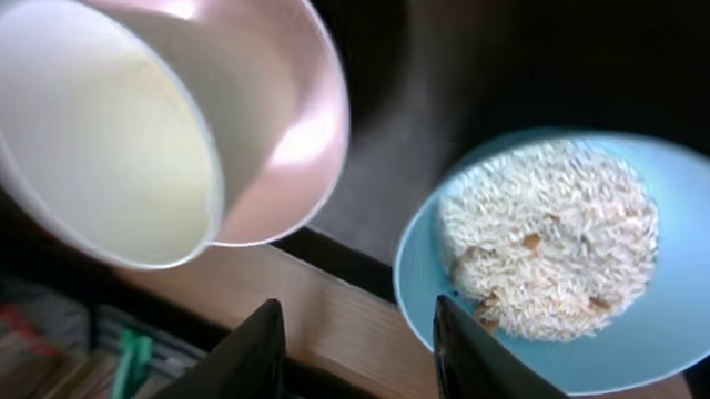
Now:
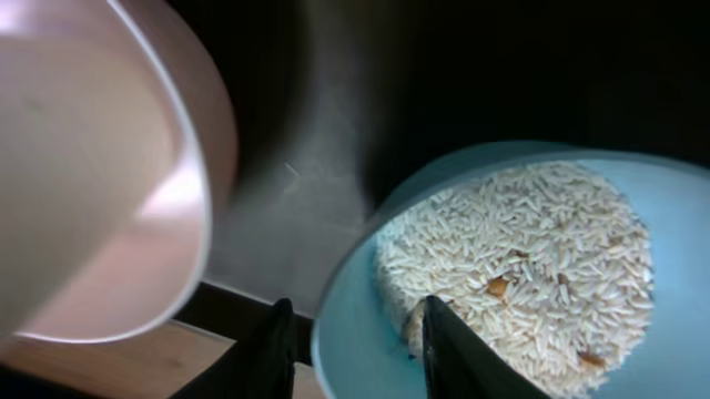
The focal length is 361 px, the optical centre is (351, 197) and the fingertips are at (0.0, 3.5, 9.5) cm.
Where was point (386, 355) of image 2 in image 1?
[438, 289]
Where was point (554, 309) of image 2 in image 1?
[574, 261]
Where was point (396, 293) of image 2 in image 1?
[449, 241]
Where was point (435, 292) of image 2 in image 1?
[481, 242]
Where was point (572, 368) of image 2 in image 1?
[584, 310]
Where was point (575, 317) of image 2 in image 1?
[591, 269]
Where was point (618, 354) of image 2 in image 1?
[622, 302]
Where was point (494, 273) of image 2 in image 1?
[530, 230]
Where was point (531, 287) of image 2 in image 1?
[559, 243]
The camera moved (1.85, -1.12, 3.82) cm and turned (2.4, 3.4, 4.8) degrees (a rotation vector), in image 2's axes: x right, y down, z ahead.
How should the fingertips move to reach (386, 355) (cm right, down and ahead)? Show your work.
Same point in image 1: (438, 289)
Lens distortion: small
Without the rotation = (438, 289) rotated by (-2.4, -3.4, -4.8) degrees = (424, 297)
Shift in y = 297 - 355 = -58 px
Pixels from centre = 297 - 197 = 100 px
Depth = (focal length * move down - pixels from centre * move ahead) / shift = (361 * (-1.12) - 100 * 3.82) / (-58) = (-404.32 - 382) / (-58) = -786.32 / (-58) = 13.6 cm
Right of the camera = (x - centre x) * depth / focal length = (386 - 351) * 13.6 / 361 = 1.3 cm
Down from the camera = (y - centre y) * depth / focal length = (355 - 197) * 13.6 / 361 = 6.0 cm
From the fingertips = (right, down, depth) - fingertips = (1.3, 6.0, 13.6) - (0.0, 3.5, 9.5) = (1.3, 2.5, 4.1) cm
Between the fingers? no
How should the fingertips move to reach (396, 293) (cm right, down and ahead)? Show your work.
Same point in image 1: (449, 241)
Lens distortion: small
Without the rotation = (449, 241) rotated by (-2.4, -3.4, -4.8) degrees = (431, 248)
Shift in y = 248 - 293 = -45 px
Pixels from centre = 248 - 197 = 51 px
Depth = (focal length * move down - pixels from centre * move ahead) / shift = (361 * (-1.12) - 51 * 3.82) / (-45) = (-404.32 - 194.82) / (-45) = -599.14 / (-45) = 13.3 cm
Right of the camera = (x - centre x) * depth / focal length = (396 - 351) * 13.3 / 361 = 1.7 cm
Down from the camera = (y - centre y) * depth / focal length = (293 - 197) * 13.3 / 361 = 3.5 cm
From the fingertips = (right, down, depth) - fingertips = (1.7, 3.5, 13.3) - (0.0, 3.5, 9.5) = (1.7, 0.0, 3.8) cm
Between the fingers? no
